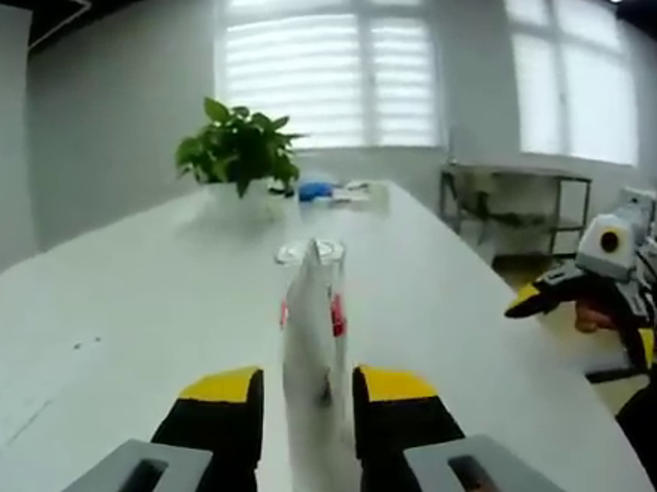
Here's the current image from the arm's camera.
Weighing the white table at pixel (111, 340) against the spot at (496, 313) for camera distance, the nearer is the white table at pixel (111, 340).
From the spot at (572, 248) to the potted plant at pixel (241, 148) it is 280 centimeters.
The distance from the spot at (438, 194) to the white table at pixel (111, 340) is 232 centimeters.
The spot at (438, 194) sits deeper in the scene than the potted plant at pixel (241, 148), by 150 centimeters.
Of the spot at (396, 187) and the spot at (572, 248), the lower depth value goes to the spot at (396, 187).
From the viewpoint of this photo, the spot at (241, 41) is 198 centimeters away.
Measured point to point, the spot at (241, 41) and the spot at (396, 187) are 168 centimeters apart.
